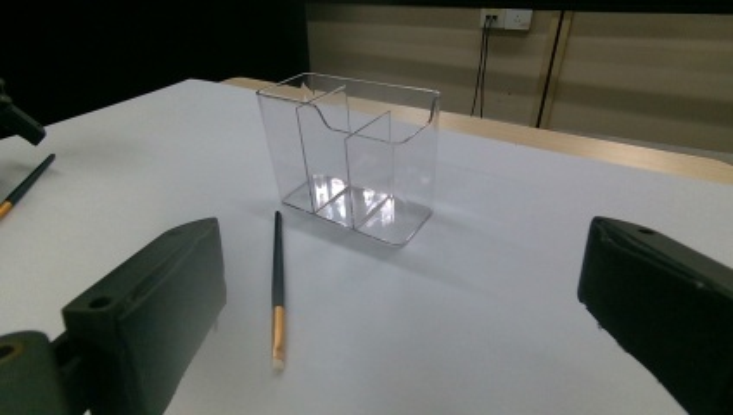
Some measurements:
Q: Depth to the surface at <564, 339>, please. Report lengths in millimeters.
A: 210 mm.
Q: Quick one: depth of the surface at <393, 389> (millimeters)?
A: 192 mm.
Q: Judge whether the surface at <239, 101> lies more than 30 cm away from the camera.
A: Yes.
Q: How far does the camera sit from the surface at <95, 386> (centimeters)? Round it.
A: 6 cm.
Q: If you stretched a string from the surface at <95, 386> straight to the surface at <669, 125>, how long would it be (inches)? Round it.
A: 64 in.
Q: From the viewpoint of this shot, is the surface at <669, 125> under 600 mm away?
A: No.
